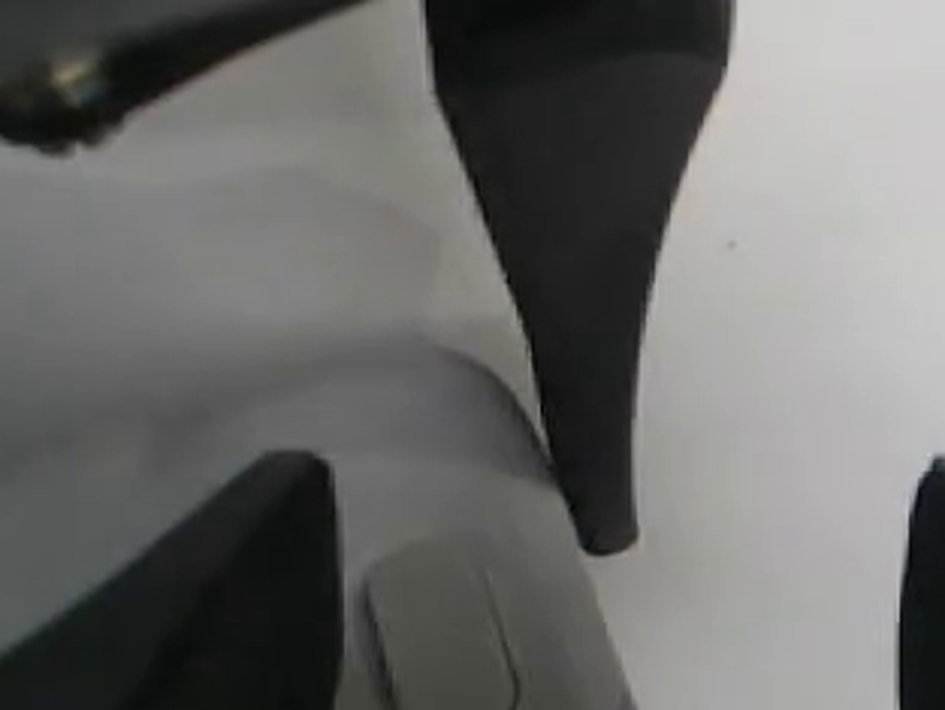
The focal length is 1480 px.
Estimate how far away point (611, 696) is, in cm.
14.4
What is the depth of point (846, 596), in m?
0.180
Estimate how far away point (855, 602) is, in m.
0.180
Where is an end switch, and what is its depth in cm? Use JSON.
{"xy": [442, 651], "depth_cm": 14.5}
